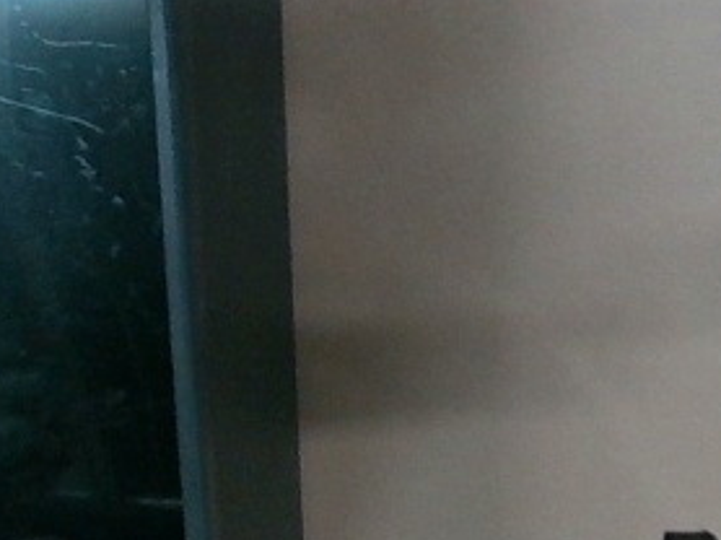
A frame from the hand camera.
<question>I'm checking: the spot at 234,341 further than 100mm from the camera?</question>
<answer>yes</answer>
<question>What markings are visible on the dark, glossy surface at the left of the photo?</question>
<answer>The dark surface bears thin, pale scratches and small specks.</answer>
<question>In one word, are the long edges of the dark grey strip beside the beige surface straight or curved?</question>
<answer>Straight</answer>
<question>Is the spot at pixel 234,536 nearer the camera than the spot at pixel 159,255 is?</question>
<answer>yes</answer>
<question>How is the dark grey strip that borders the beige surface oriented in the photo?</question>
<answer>Nearly vertical</answer>
